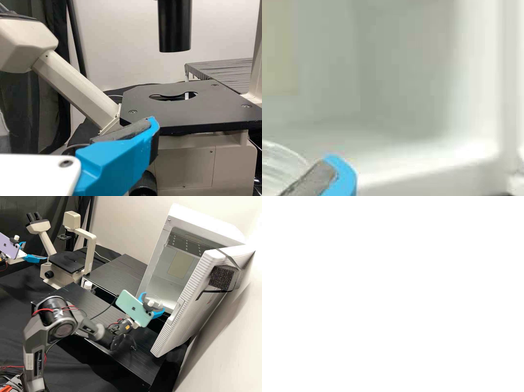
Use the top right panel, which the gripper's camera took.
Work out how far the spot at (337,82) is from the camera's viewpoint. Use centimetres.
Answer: The depth is 54.2 centimetres.
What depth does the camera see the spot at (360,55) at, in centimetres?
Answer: 54.3 centimetres.
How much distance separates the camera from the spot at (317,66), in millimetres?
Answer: Close to 531 millimetres.
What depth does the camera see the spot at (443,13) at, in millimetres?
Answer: The depth is 375 millimetres.
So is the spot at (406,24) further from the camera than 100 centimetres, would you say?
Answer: no
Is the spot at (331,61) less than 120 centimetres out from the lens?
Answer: yes
